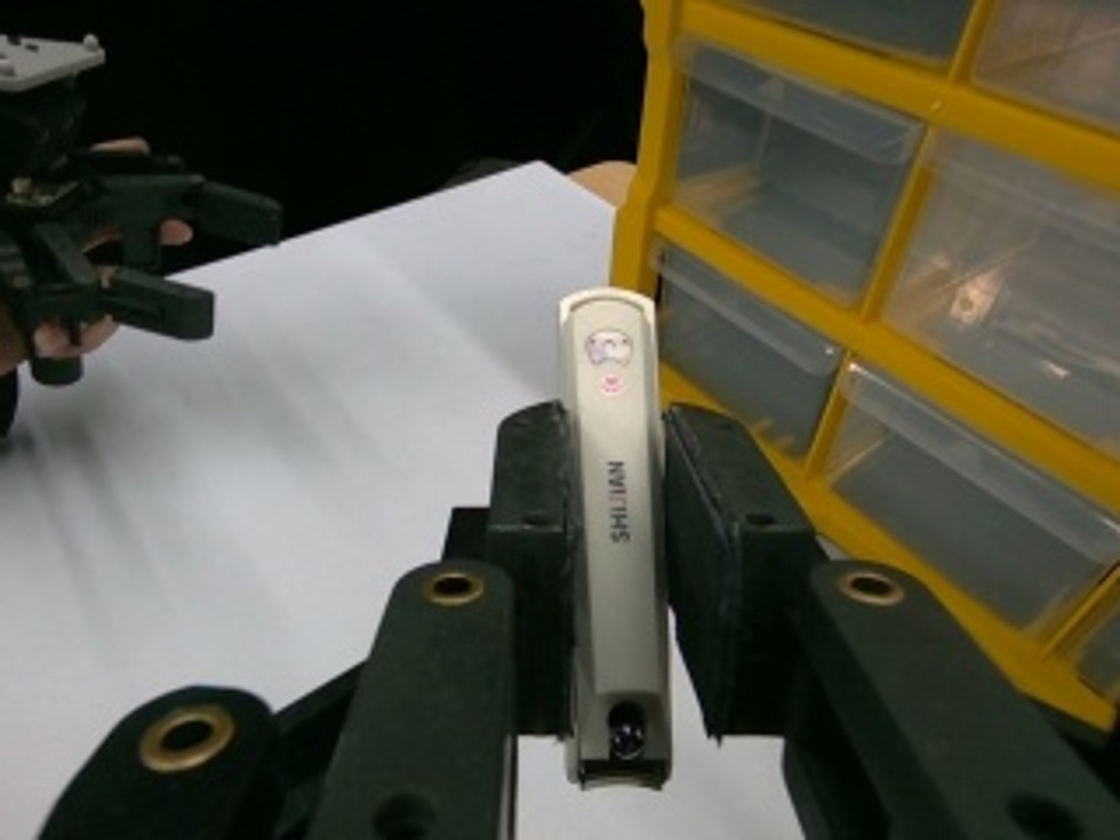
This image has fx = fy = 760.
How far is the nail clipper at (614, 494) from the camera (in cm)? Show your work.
Actual size ≈ 6.8 cm
Edges: (610, 288), (620, 781)
Size in pixels = √((620 − 610)² + (781 − 288)²) = 493 px
Depth = focal length × actual size ÷ size in pixels = 760 × 6.8 ÷ 493 = 10.5 cm
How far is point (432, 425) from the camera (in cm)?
43.4
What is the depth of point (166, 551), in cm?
36.7
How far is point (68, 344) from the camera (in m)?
0.361
